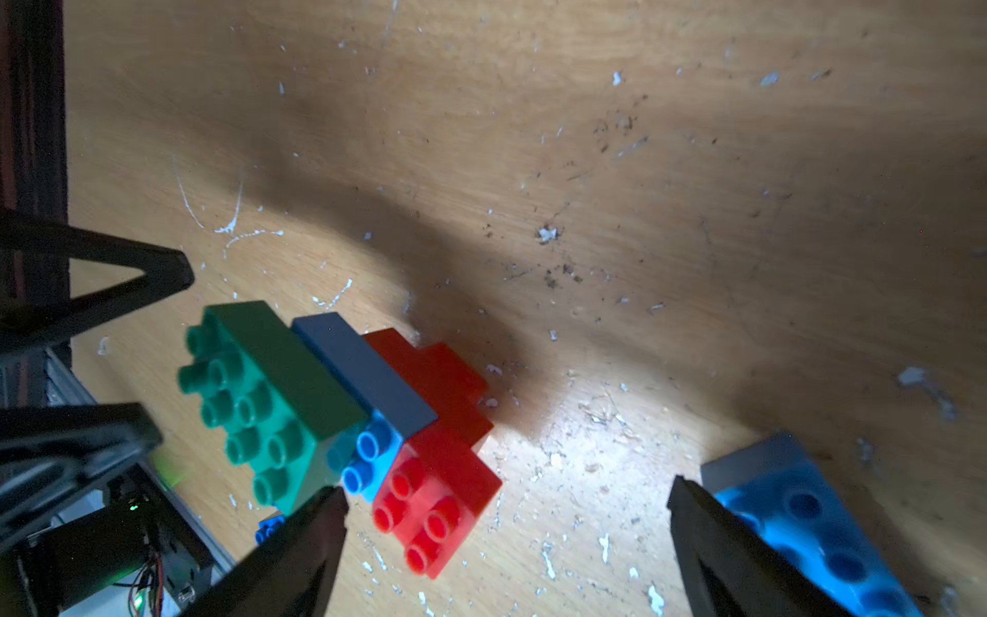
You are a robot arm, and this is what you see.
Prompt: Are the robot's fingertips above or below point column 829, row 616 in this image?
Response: above

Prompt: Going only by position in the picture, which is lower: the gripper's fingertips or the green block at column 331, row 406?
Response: the gripper's fingertips

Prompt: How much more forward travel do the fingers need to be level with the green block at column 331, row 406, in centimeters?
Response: around 1.7 cm

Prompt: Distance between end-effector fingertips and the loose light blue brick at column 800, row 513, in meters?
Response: around 0.082 m

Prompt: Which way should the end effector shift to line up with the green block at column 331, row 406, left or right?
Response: left

